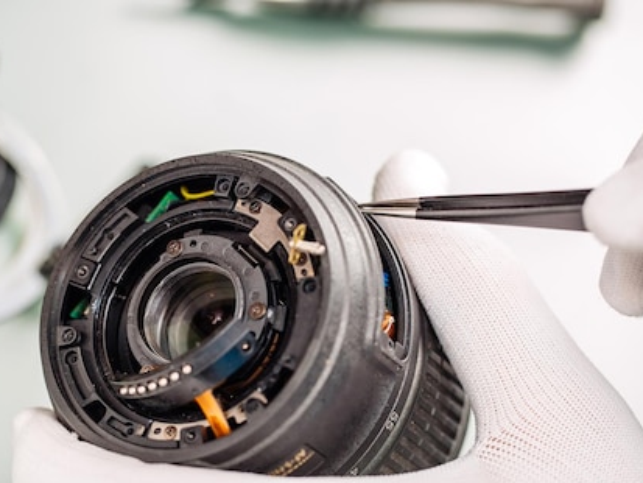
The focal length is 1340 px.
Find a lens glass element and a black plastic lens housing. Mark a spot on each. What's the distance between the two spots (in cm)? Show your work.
Lens glass element: pixel (187, 309), depth ≈ 31.3 cm
Black plastic lens housing: pixel (246, 329), depth ≈ 28.2 cm
Gap in the image plane ≈ 1.5 cm
Depth gap = 31.3 − 28.2 = 3.1 cm
Distance = √(gap in the image plane² + depth gap²) = √(1.5² + 3.1²) = 3.4 cm
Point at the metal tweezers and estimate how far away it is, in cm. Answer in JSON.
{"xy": [491, 209], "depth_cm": 29.4}
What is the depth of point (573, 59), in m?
0.45
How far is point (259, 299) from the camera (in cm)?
28.7
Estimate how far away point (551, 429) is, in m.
0.30
